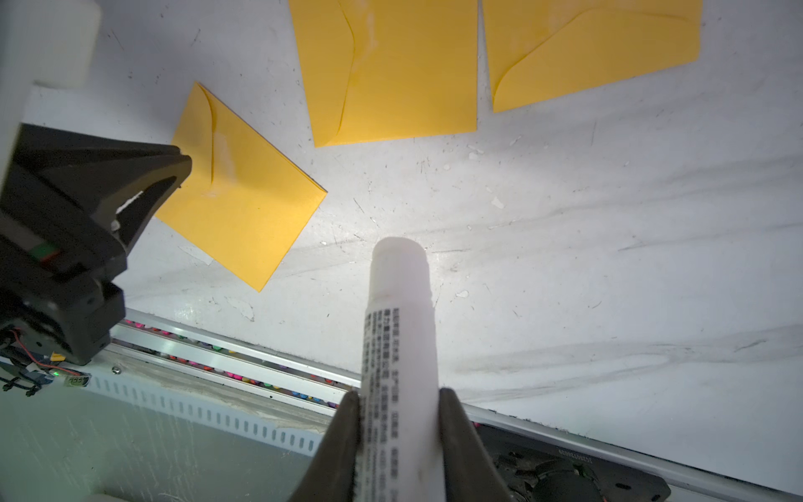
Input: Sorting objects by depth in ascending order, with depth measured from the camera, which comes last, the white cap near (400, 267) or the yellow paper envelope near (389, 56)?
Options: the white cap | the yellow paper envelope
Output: the yellow paper envelope
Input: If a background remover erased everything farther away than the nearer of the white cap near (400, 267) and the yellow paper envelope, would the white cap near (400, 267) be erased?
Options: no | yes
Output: no
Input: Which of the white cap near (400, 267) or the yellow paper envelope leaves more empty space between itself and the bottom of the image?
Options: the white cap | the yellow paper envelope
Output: the yellow paper envelope
